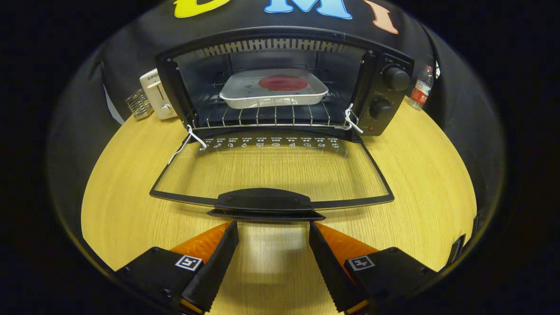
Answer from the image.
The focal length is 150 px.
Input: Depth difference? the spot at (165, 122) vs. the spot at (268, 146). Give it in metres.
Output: 0.066 meters
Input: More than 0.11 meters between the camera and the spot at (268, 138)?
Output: yes
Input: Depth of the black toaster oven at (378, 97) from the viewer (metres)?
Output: 0.166 meters
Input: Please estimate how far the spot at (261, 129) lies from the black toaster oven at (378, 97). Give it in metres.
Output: 0.185 meters
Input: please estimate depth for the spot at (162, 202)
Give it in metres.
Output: 0.160 meters
